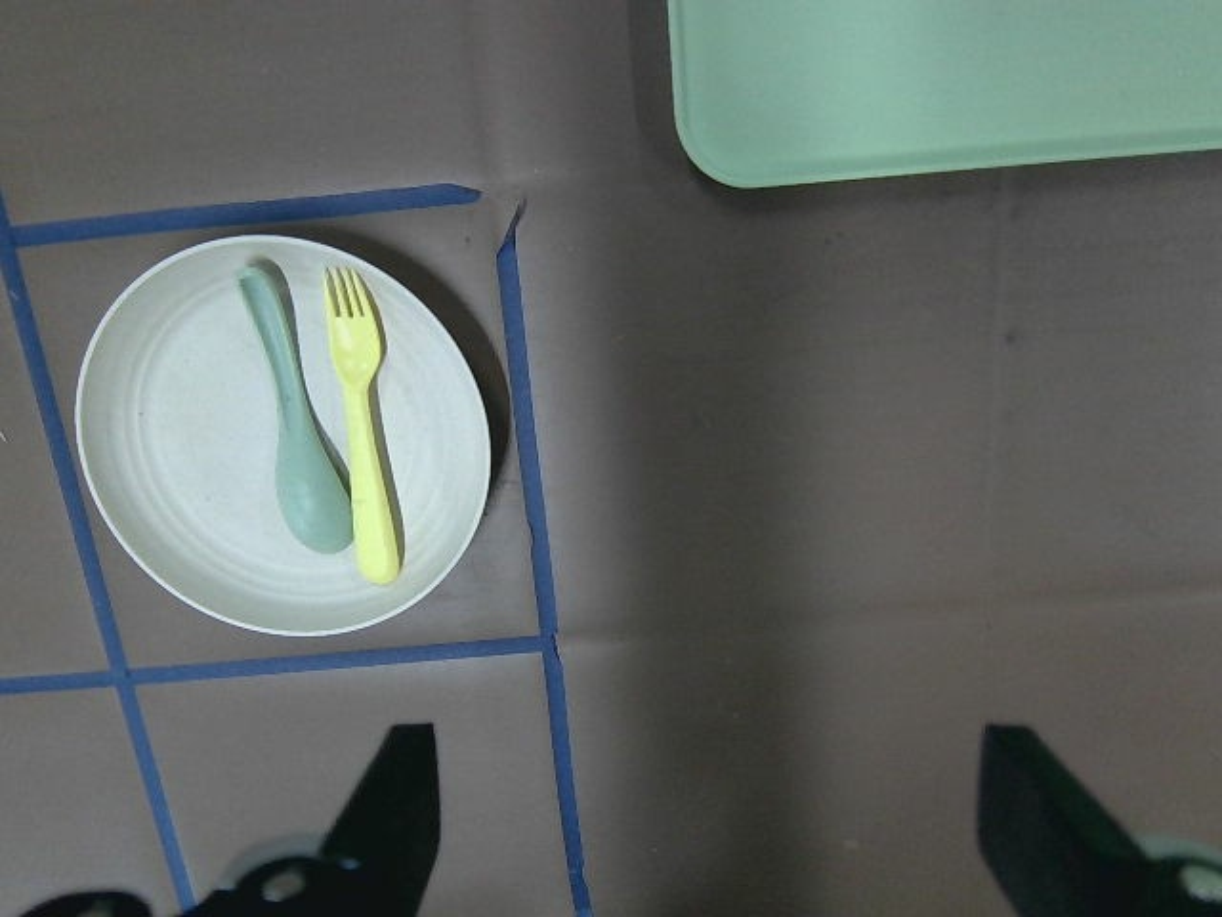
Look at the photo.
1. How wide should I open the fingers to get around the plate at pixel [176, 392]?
approximately 8.0 inches
